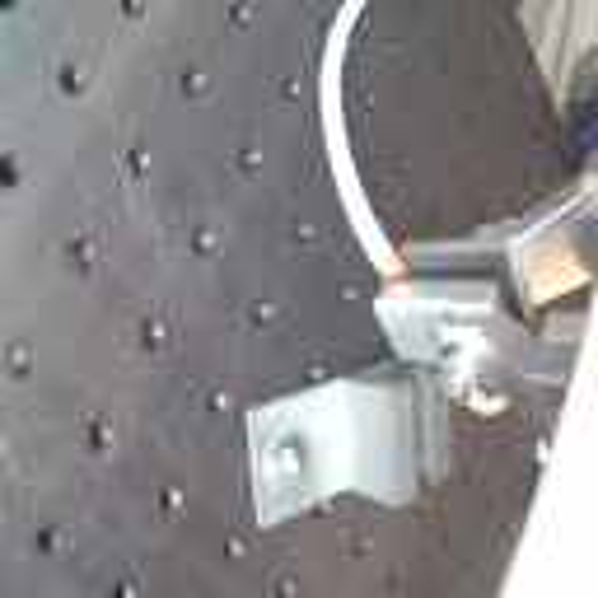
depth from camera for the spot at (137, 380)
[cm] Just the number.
12.4
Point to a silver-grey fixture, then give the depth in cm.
(352, 446), 15.8 cm
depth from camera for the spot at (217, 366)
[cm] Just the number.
13.8
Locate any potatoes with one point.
no potatoes in this image
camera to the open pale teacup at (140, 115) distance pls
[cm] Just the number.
not found
